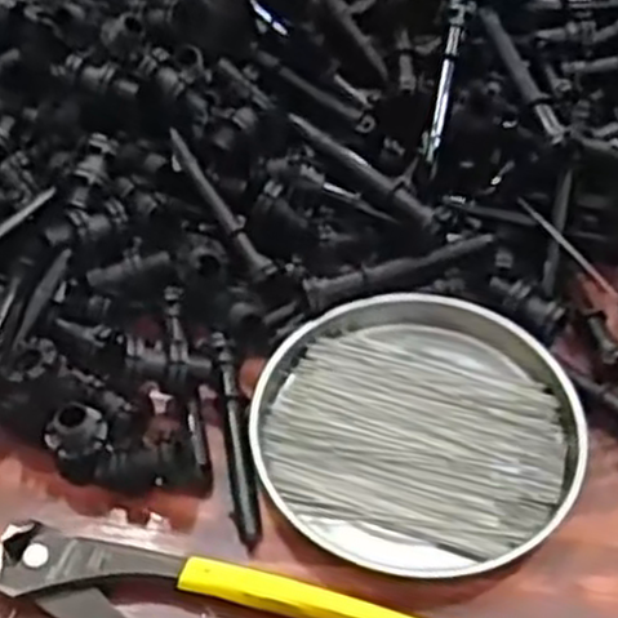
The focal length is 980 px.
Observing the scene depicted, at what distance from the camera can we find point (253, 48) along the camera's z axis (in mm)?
511

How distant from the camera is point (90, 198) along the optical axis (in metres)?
0.454

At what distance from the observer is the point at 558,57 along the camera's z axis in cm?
50.6

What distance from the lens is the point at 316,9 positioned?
0.476m

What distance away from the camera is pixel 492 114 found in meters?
0.444

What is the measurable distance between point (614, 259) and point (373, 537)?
0.629 feet

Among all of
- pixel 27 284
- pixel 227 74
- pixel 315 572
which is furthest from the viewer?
pixel 227 74

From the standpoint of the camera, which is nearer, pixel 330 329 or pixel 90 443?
pixel 90 443

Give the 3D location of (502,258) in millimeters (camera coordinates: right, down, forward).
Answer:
(90, -23, 462)

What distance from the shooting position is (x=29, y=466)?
0.411 metres

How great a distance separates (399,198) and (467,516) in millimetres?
146

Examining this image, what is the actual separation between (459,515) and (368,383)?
0.238 ft

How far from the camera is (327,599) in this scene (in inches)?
14.42

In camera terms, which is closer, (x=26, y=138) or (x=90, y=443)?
(x=90, y=443)

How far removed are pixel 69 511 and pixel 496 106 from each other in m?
0.255

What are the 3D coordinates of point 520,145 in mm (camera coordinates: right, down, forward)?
(97, -75, 460)

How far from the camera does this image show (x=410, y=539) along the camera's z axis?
0.390 metres

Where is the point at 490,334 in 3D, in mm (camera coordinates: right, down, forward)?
(82, 12, 444)

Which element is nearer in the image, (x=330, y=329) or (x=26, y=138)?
(x=330, y=329)

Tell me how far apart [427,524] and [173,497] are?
0.105 m

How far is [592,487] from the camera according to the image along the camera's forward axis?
1.327 ft

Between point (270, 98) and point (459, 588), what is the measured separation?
0.252m

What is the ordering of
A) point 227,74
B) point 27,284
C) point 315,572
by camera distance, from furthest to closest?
point 227,74 → point 27,284 → point 315,572
